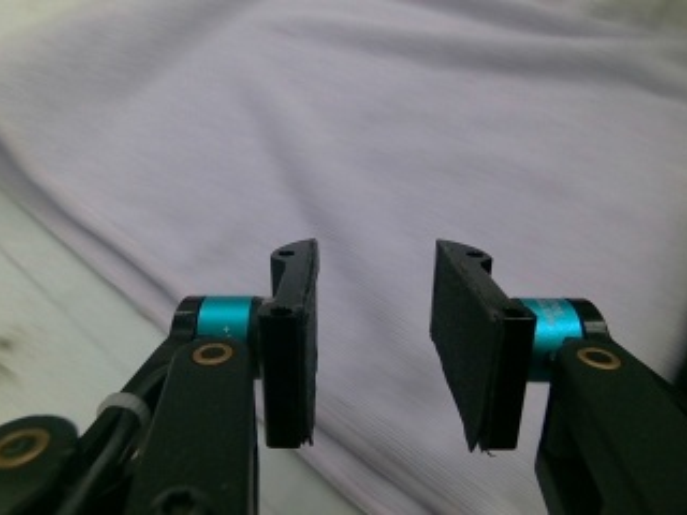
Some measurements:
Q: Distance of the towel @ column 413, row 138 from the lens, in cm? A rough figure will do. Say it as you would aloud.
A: twenty-four centimetres
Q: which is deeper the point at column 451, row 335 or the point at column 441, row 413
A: the point at column 441, row 413
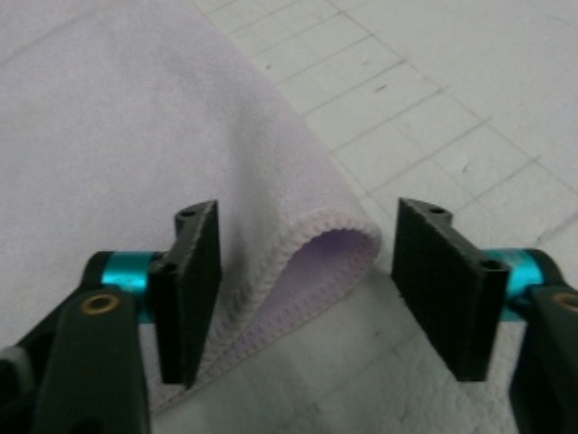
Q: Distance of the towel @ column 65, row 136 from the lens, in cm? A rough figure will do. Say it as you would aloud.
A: fourteen centimetres
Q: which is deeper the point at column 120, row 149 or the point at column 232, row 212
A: the point at column 120, row 149
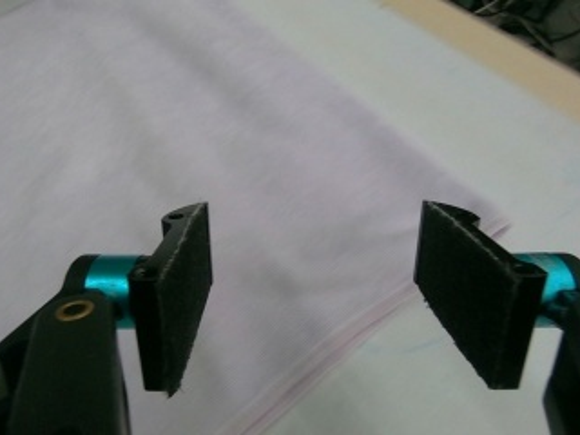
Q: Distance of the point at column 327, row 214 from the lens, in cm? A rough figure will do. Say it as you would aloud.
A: twenty-one centimetres
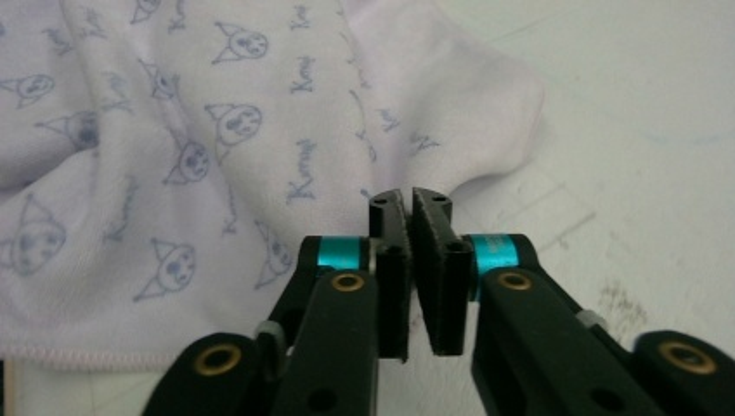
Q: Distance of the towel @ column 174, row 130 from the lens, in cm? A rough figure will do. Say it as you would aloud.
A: eighteen centimetres
